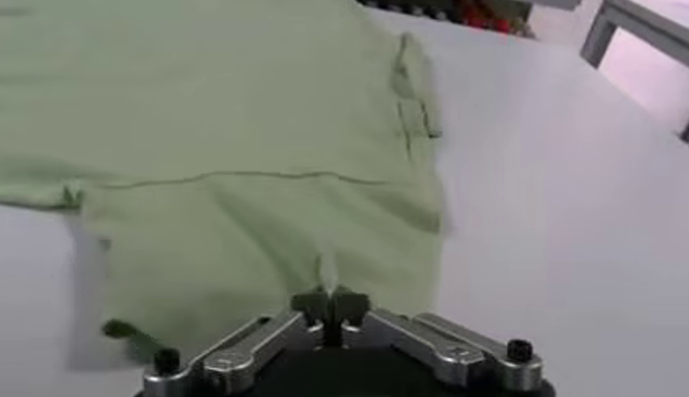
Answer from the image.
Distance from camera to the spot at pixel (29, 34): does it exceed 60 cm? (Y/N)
N.

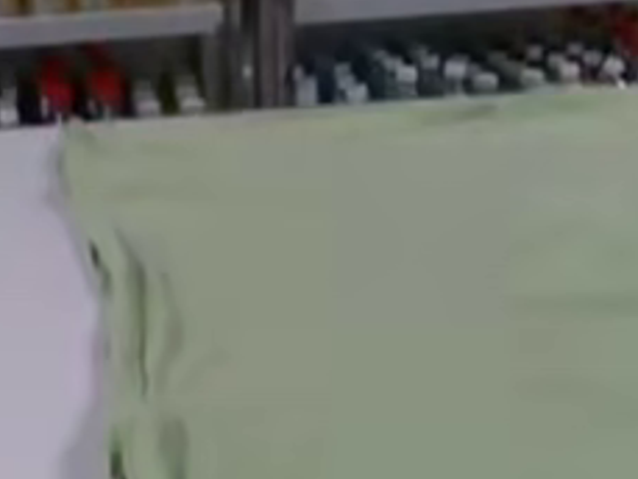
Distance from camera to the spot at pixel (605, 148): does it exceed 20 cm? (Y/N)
Y.

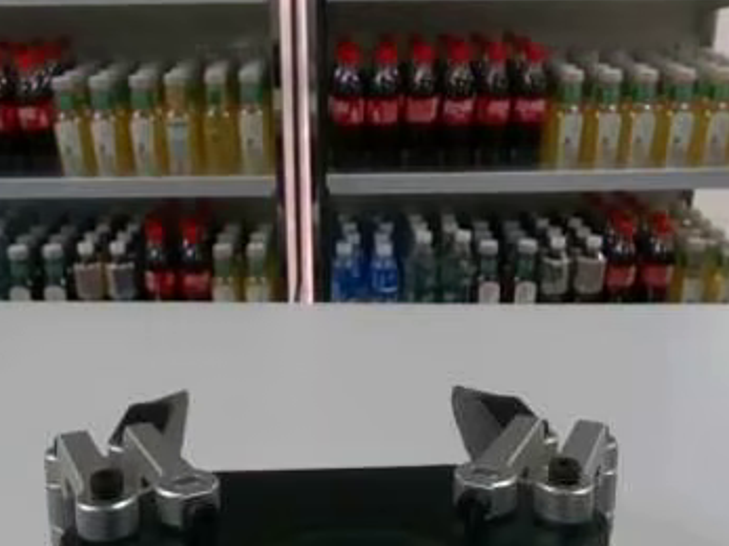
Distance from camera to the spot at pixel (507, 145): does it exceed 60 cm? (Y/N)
Y.

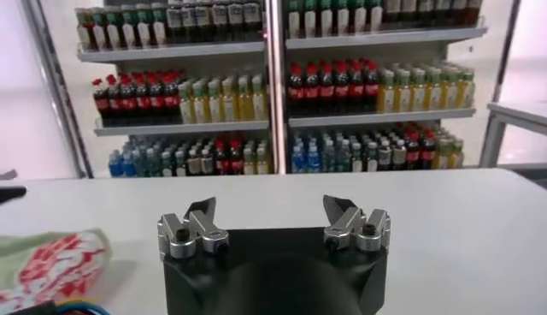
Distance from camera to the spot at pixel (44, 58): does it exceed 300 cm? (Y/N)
N.

